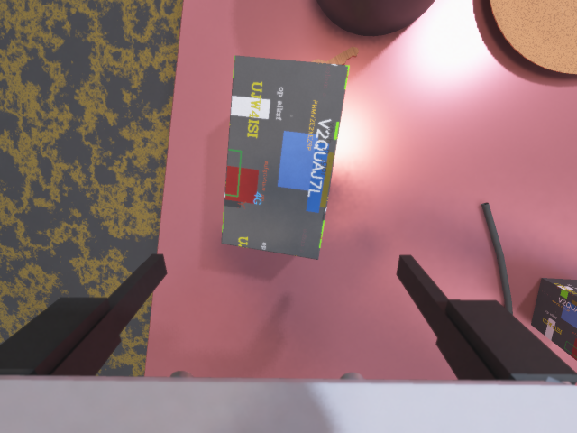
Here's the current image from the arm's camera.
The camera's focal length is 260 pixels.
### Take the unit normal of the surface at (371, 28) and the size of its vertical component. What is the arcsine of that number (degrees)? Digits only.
1

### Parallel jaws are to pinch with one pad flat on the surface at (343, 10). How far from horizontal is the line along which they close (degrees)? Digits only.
1

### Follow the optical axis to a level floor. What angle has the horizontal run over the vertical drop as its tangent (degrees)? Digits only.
14

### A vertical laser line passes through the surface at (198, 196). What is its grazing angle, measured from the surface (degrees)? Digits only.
90

